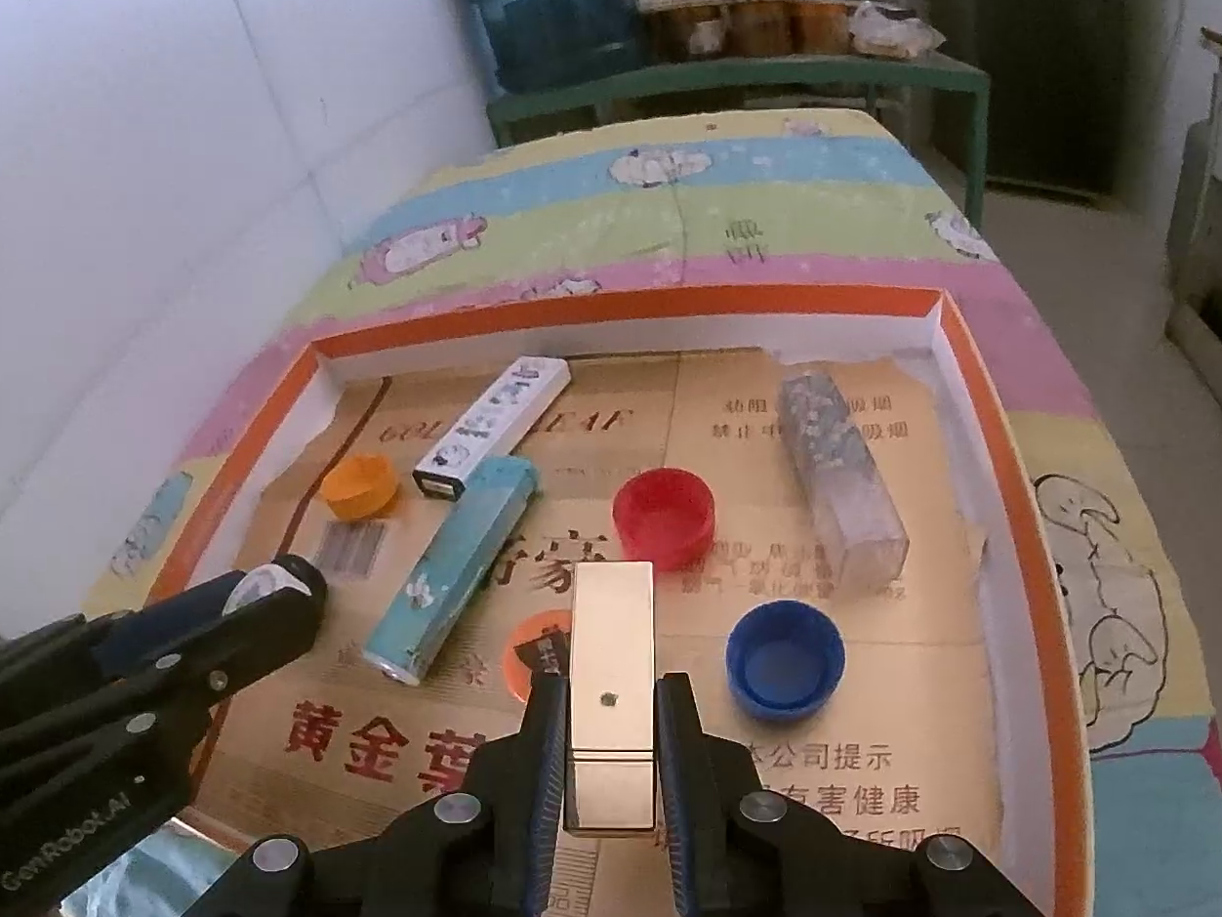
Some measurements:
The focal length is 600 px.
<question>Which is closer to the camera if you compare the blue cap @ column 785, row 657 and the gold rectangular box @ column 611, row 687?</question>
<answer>gold rectangular box</answer>
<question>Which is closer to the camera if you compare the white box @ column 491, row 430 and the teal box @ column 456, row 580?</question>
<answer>teal box</answer>
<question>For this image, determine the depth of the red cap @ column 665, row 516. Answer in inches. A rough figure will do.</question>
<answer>7</answer>
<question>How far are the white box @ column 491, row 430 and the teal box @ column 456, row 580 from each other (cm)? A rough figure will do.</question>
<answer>7</answer>
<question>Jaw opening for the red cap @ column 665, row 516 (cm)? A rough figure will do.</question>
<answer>3</answer>
